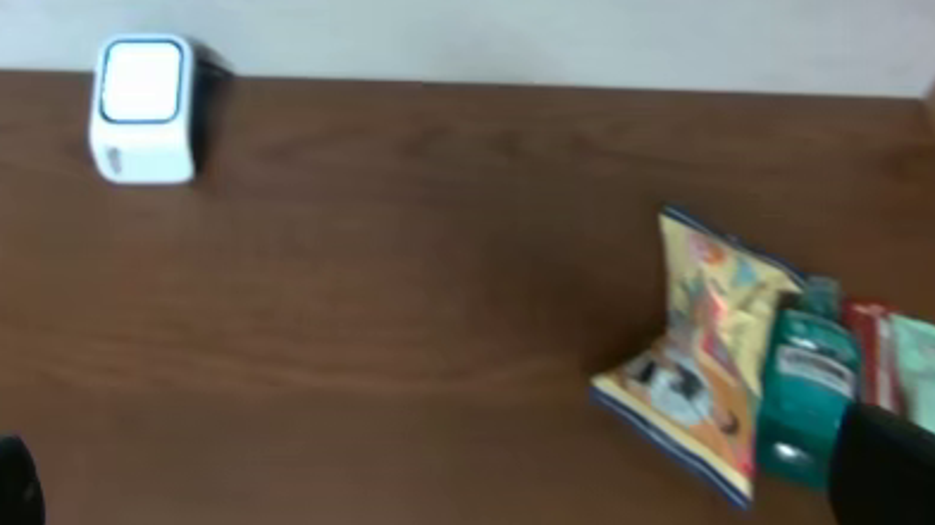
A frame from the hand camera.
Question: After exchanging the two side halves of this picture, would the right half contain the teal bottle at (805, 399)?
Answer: no

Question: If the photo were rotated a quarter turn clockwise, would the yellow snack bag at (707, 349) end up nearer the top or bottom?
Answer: bottom

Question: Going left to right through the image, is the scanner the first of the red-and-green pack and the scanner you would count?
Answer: yes

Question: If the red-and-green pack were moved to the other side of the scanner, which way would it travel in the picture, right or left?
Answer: left

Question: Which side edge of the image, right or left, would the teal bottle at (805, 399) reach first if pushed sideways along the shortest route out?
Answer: right

